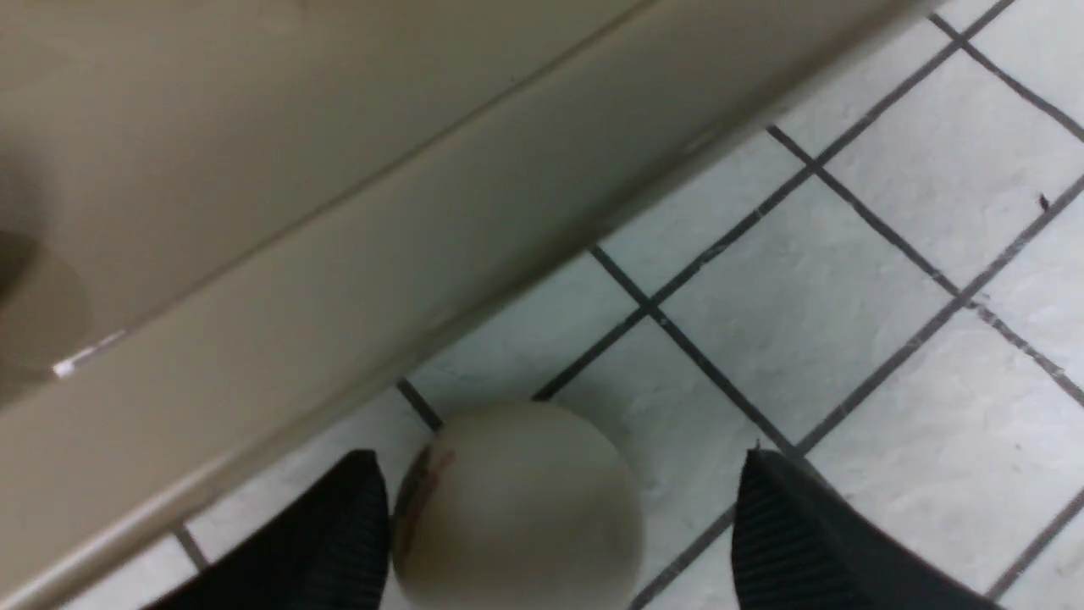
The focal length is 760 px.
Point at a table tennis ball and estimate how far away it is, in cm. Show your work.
Pixel: (517, 507)
Edge pixels: (395, 506), (639, 506)
Size in the image = 639 − 395 = 244 px
True size ≈ 3.9 cm
Depth = focal length × true size / size in the image = 760 × 3.9 / 244 = 12.1 cm
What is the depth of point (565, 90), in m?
0.067
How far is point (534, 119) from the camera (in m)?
0.066
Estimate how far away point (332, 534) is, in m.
0.092
